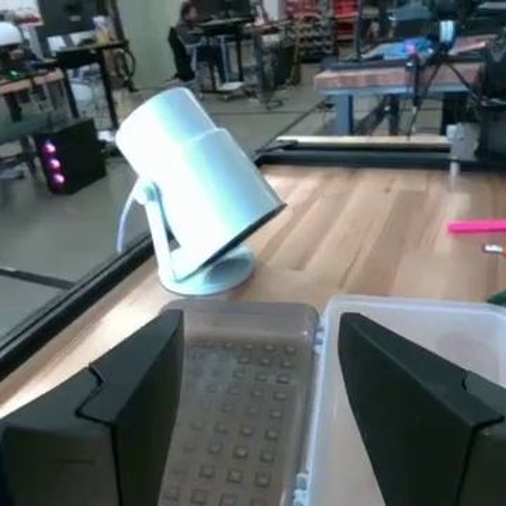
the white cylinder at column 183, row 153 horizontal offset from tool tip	0.05 m to the left
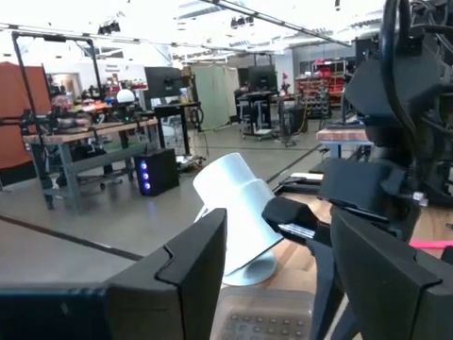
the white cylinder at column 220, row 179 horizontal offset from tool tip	0.06 m to the left
